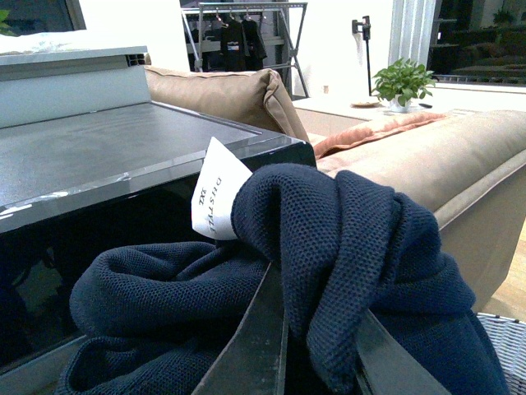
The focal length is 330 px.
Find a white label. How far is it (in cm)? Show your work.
Position in the image: (223, 176)
Opposite edges: (209, 237), (229, 151)
Size in pixels = √((229 − 209)² + (237 − 151)²) = 88 px
Physical size ≈ 3.0 cm
Distance from the camera = focal length × physical size ÷ size in pixels = 330 × 3.0 ÷ 88 = 11.2 cm
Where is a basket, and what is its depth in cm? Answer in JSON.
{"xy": [506, 332], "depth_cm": 67.5}
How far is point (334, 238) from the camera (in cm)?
6.7
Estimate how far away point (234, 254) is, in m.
0.106
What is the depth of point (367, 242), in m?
0.066
